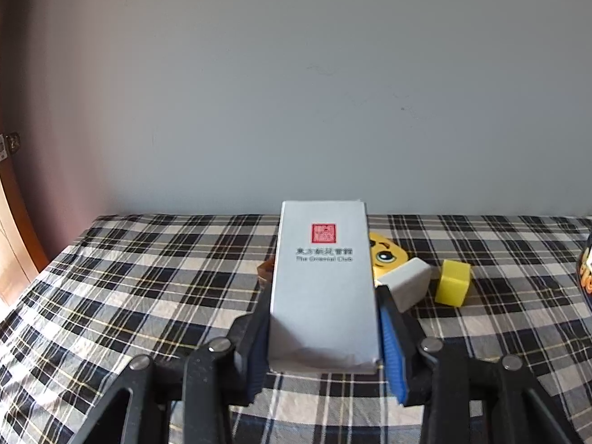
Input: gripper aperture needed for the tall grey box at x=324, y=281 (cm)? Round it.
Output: 4
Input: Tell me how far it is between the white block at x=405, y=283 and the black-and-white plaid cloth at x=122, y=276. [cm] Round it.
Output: 29
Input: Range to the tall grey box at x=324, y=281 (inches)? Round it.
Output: 4
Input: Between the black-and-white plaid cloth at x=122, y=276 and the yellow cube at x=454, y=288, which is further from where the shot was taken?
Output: black-and-white plaid cloth
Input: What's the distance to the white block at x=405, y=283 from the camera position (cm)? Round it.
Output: 19
